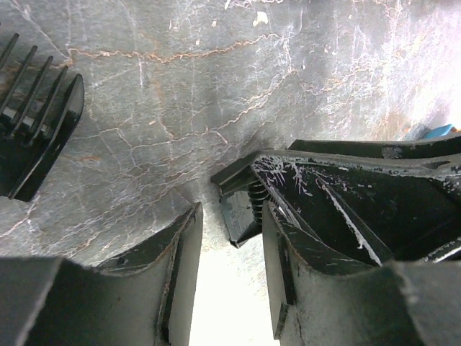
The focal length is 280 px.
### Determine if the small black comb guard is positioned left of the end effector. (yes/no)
Yes.

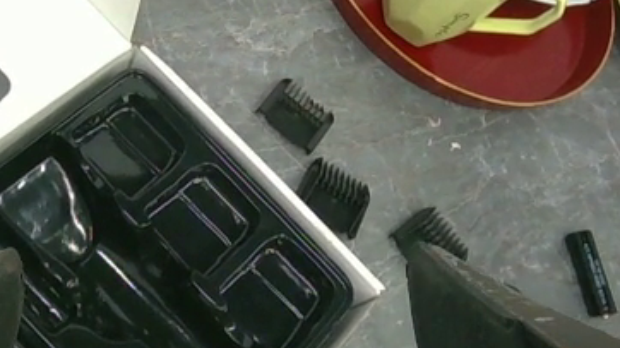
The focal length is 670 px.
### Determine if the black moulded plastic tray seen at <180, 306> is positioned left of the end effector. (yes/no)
Yes.

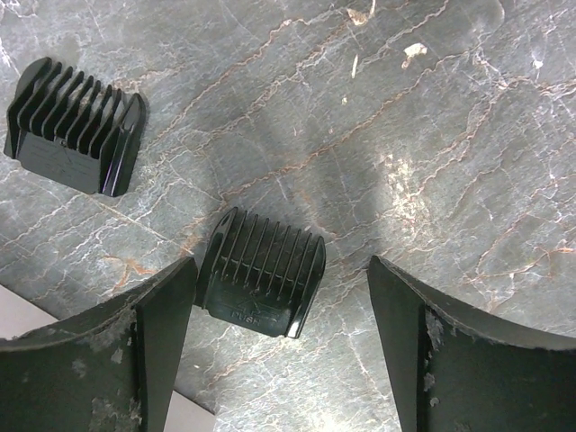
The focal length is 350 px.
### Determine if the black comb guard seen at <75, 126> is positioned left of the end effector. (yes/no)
Yes.

